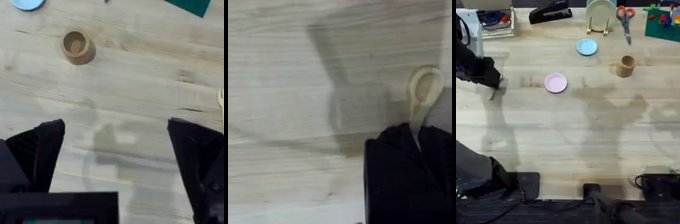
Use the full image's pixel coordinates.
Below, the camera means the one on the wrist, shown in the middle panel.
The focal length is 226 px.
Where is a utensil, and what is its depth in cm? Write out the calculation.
Location: (424, 93)
Edge pixels: (408, 119), (434, 66)
Apparent size = √((434 − 408)² + (119 − 66)²) = 59 px
Actual size ≈ 5.1 cm
Depth = focal length × actual size ÷ apparent size = 226 × 5.1 ÷ 59 = 19.5 cm
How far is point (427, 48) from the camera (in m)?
0.165
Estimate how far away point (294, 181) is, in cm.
22.1
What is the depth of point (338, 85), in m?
0.173
